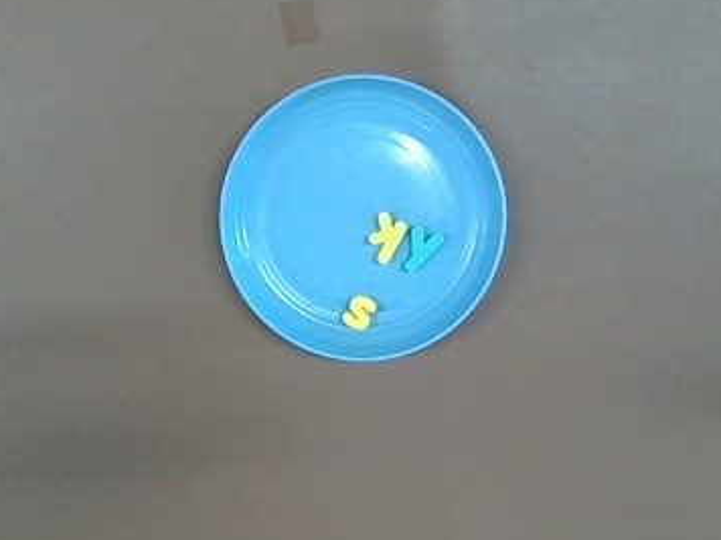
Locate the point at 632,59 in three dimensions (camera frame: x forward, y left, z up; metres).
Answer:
(0.559, -0.189, 0.147)

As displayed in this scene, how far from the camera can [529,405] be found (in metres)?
0.59

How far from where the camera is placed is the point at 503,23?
1.812 feet

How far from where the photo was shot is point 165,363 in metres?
0.57

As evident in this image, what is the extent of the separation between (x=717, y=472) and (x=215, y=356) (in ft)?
1.27

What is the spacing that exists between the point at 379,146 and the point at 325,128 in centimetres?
4.0

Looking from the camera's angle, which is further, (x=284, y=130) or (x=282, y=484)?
(x=282, y=484)

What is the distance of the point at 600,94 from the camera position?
1.841ft

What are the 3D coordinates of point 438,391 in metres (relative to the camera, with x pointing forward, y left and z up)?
(0.585, -0.057, -0.090)

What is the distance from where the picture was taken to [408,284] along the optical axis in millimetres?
566

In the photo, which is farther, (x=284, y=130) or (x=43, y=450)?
(x=43, y=450)

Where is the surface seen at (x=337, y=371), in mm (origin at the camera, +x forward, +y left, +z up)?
(580, 18, -75)

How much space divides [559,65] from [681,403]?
264 mm

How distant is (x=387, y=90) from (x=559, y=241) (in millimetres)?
165

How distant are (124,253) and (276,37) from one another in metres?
0.19

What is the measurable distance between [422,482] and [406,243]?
18.3 centimetres

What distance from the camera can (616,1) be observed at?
553 millimetres

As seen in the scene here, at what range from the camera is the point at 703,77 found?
1.843 feet

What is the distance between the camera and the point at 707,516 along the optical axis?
23.80 inches

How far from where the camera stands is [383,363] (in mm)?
581

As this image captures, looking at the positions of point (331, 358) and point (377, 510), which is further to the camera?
point (377, 510)
